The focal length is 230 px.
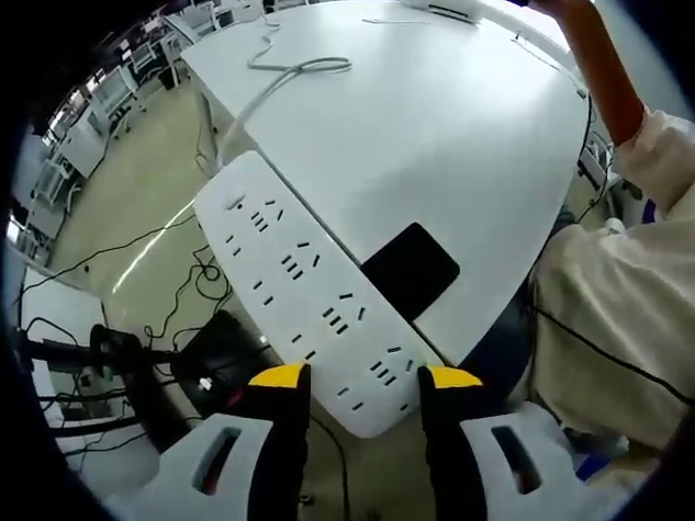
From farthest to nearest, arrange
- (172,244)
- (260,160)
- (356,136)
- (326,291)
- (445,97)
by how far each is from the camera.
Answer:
(172,244) > (445,97) > (356,136) > (260,160) > (326,291)

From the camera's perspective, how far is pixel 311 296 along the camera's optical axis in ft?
0.44

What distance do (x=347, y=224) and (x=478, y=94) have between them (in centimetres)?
29.1

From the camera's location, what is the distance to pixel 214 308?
2.846 feet

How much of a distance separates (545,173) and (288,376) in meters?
0.32

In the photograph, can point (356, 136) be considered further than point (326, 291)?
Yes

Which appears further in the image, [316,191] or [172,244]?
[172,244]

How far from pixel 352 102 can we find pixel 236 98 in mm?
159

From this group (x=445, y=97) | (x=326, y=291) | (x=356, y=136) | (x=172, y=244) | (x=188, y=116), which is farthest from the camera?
(x=188, y=116)

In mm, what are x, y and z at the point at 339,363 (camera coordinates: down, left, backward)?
(59, 5, -122)

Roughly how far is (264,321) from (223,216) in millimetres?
84

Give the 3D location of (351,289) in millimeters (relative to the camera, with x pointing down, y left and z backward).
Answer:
(16, -3, -133)

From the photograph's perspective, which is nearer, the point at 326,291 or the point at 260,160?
the point at 326,291

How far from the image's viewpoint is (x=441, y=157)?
0.18 m

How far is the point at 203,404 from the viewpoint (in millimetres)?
685

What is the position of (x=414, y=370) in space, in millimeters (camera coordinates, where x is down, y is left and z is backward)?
(63, -38, -118)

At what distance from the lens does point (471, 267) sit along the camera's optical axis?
15.2 cm

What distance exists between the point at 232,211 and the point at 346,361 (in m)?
0.13

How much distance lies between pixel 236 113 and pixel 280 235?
0.19 meters

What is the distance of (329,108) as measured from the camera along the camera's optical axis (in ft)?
0.67

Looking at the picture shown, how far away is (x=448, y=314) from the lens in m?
0.14

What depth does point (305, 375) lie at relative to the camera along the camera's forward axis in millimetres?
96

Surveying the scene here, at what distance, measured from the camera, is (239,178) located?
0.16m
